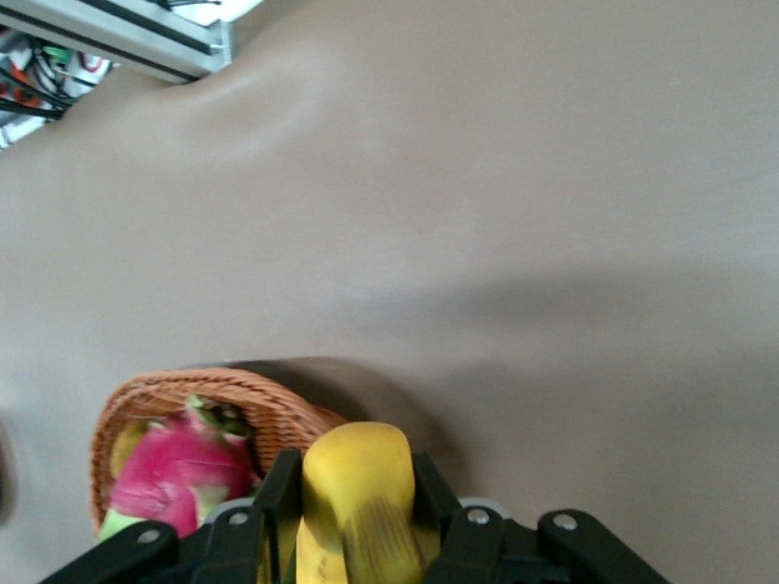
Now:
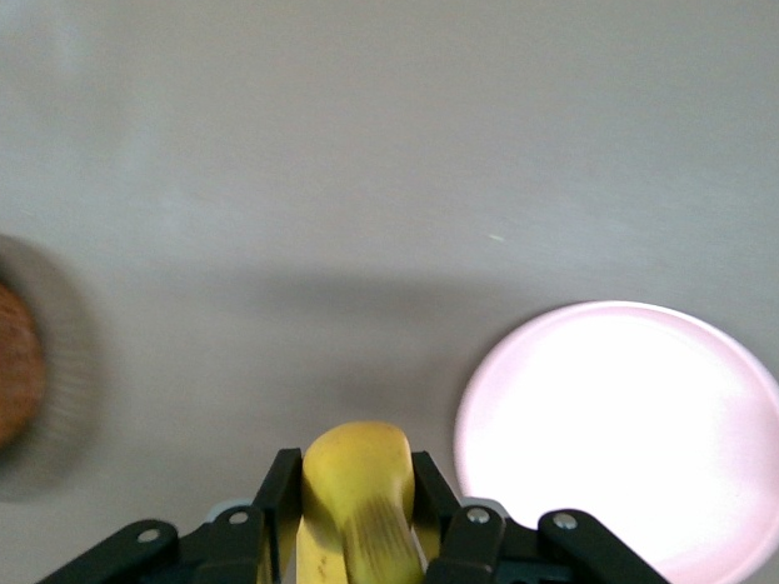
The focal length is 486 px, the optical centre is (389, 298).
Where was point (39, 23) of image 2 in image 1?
[341, 105]
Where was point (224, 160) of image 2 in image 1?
[642, 205]
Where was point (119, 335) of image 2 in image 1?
[507, 470]
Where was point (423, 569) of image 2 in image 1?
on the gripper
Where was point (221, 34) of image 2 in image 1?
[602, 30]
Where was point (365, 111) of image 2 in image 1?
out of view
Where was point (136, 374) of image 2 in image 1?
hidden
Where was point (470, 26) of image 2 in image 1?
out of view
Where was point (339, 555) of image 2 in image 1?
moved
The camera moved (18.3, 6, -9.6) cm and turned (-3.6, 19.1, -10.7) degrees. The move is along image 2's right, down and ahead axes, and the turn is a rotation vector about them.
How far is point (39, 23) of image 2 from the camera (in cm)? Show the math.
In image 1: (341, 105)
Lens distortion: small
Corrected for the turn = (341, 105) rotated by (3.6, -19.1, 10.7) degrees = (208, 28)
Disparity in x = 208 - 39 = 169 px
Pixels from centre = 208 - 389 = -181 px
Depth = (focal length * move right - pixels from centre * move ahead) / disparity = (486 * 18.3 - (-181) * (-9.6)) / 169 = (8893.8 - 1737.6) / 169 = 7156.2 / 169 = 42.3 cm
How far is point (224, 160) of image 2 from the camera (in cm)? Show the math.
In image 1: (642, 205)
Lens distortion: small
Corrected for the turn = (642, 205) rotated by (3.6, -19.1, 10.7) degrees = (477, 215)
Disparity in x = 477 - 224 = 253 px
Pixels from centre = 477 - 389 = 88 px
Depth = (focal length * move right - pixels from centre * move ahead) / disparity = (486 * 18.3 - 88 * (-9.6)) / 253 = (8893.8 - (-844.8)) / 253 = 9738.6 / 253 = 38.5 cm
